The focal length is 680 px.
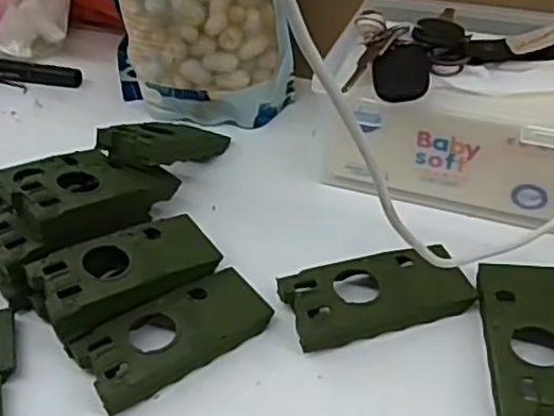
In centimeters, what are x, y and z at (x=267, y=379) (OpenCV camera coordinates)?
(-0.5, 9.1, 36.3)

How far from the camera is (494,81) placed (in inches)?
16.53

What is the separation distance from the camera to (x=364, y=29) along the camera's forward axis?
0.456m

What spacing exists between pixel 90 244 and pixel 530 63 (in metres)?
0.289

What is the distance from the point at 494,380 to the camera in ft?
1.147

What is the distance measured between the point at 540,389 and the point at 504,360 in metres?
0.025

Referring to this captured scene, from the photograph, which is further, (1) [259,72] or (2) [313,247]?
(1) [259,72]

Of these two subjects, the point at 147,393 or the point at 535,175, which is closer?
the point at 147,393

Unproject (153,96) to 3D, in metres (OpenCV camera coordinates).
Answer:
(-0.098, -0.089, 0.535)

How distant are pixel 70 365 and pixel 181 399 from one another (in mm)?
69

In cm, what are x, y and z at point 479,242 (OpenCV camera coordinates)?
(12.6, 2.1, 43.4)

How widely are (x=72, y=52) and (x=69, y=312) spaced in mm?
352

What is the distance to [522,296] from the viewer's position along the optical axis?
1.245 ft

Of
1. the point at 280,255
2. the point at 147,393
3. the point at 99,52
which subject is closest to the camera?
the point at 147,393

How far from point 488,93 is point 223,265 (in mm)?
190

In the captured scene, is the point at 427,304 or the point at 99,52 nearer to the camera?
the point at 427,304

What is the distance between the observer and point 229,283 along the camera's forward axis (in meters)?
0.399

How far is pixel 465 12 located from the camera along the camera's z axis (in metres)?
0.485

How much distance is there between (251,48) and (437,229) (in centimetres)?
18.8

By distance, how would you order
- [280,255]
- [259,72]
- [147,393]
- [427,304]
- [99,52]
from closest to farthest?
[147,393], [427,304], [280,255], [259,72], [99,52]

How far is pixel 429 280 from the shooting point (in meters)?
0.392

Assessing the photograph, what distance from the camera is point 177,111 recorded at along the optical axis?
53.4cm

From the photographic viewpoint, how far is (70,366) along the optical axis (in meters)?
0.375
